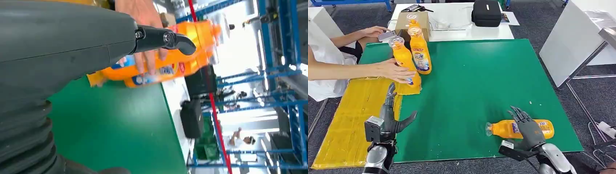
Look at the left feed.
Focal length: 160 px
Prompt: Let me know the depth of the spot at pixel x=100, y=77.
A) 15.4 inches
B) 31.8 inches
C) 65.5 inches
D) 7.5 inches
Response: A

Prompt: How far away from the viewer does the spot at pixel x=88, y=77 sit?
A) 14.2 inches
B) 7.2 inches
Response: A

Prompt: How far is the spot at pixel x=140, y=83 from where the picture was taken?
A) 30.9 inches
B) 88.4 inches
C) 18.2 inches
D) 52.2 inches
Response: C

Prompt: Find the real distance, not the image one, between the spot at pixel x=140, y=83 and the spot at pixel x=88, y=77.
A) 10.1 inches
B) 5.9 inches
Response: B

